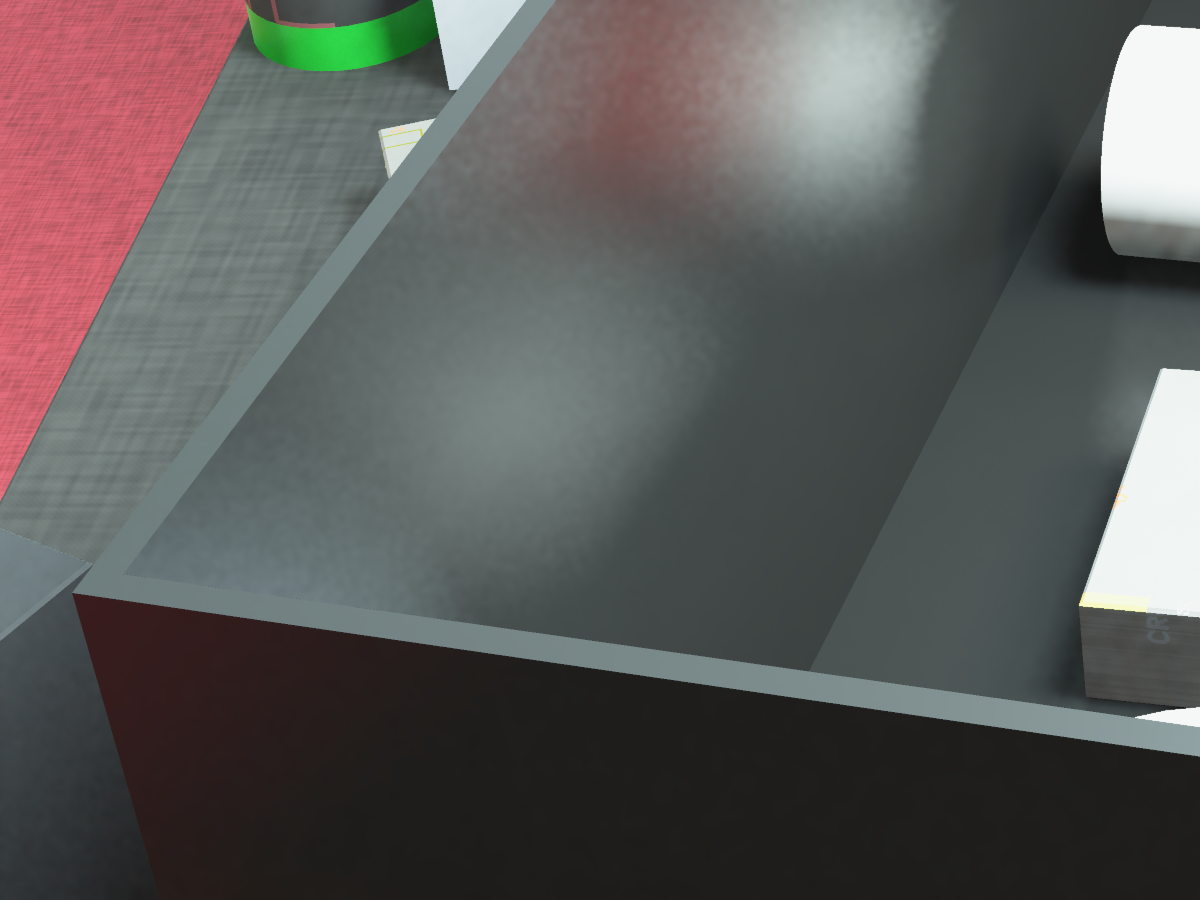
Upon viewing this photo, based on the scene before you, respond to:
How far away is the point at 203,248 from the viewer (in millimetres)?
1021

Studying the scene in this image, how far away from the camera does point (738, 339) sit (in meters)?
0.76

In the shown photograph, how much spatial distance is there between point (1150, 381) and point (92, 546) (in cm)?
27.0

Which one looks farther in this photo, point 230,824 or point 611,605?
point 611,605

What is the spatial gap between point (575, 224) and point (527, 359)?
0.099 feet

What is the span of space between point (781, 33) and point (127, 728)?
0.922 feet

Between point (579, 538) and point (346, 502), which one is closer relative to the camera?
point (346, 502)

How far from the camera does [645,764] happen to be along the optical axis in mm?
501

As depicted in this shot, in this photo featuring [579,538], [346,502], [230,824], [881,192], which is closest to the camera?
[230,824]

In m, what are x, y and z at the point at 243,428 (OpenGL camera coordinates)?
(-0.055, 0.003, -0.556)

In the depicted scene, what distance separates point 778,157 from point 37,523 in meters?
0.25

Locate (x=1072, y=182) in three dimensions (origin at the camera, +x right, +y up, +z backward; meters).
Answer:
(0.129, 0.073, -0.980)

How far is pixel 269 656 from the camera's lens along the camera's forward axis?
517 mm

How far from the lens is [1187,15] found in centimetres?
104.3

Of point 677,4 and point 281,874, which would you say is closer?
point 281,874

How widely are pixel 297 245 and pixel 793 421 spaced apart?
0.26 meters

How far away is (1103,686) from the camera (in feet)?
2.63

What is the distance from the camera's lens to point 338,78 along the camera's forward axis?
109.0 cm

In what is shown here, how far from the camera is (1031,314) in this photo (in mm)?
931

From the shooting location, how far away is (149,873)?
782mm

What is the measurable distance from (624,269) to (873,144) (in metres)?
0.15

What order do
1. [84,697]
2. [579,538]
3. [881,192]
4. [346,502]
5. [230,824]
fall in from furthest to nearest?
[881,192] > [84,697] > [579,538] > [346,502] > [230,824]

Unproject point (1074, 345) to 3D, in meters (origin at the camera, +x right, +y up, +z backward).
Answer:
(0.121, 0.027, -0.917)
